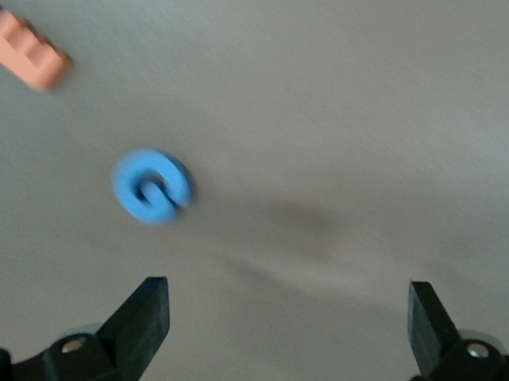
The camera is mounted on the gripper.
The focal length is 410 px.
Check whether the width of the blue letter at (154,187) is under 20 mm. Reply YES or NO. NO
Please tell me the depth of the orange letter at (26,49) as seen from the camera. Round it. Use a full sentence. Looking through the camera, the orange letter at (26,49) is about 0.18 m away.
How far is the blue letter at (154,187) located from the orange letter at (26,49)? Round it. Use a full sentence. Between the blue letter at (154,187) and the orange letter at (26,49), the distance is 0.08 m.
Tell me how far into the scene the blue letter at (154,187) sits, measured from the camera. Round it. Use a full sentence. From the lens, the blue letter at (154,187) is about 0.19 m away.
